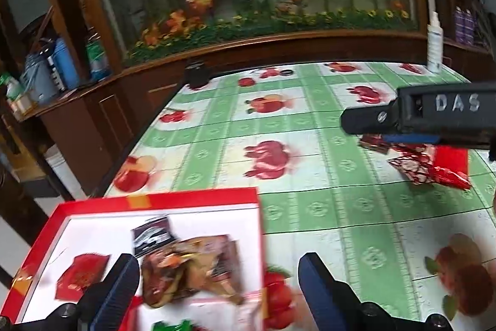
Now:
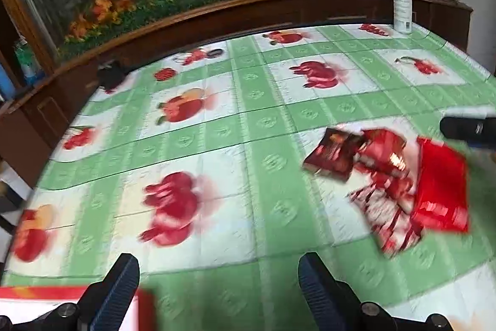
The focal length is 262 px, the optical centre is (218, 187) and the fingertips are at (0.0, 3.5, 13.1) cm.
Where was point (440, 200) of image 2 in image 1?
[449, 167]
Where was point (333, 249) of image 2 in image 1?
[381, 186]
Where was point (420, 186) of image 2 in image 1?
[435, 160]
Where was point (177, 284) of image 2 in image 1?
[278, 199]
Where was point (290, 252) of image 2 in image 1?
[355, 185]
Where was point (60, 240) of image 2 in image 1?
[164, 178]
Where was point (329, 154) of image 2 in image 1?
[376, 136]
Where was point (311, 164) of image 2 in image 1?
[364, 143]
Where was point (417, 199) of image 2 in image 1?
[433, 165]
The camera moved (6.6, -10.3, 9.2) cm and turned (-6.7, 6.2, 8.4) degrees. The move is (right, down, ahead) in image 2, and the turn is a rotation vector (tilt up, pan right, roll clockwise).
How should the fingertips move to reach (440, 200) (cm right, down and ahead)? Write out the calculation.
In image 1: (449, 167)
Lens distortion: too large to triangulate
Depth by eye ≈ 15.6 cm
Right of the camera ≈ 18.2 cm
Down from the camera ≈ 1.1 cm
From the fingertips = (right, down, depth) − fingertips = (18.2, 1.1, 15.6) − (0.0, 3.5, 13.1) = (18.2, -2.4, 2.5) cm
Would closing now pinch that exact spot? no
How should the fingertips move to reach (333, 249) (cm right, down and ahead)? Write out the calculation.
In image 1: (381, 186)
Lens distortion: too large to triangulate
Depth by eye ≈ 17.9 cm
Right of the camera ≈ 8.7 cm
Down from the camera ≈ 4.7 cm
From the fingertips = (right, down, depth) − fingertips = (8.7, 4.7, 17.9) − (0.0, 3.5, 13.1) = (8.7, 1.2, 4.8) cm
Would closing now pinch that exact spot? no
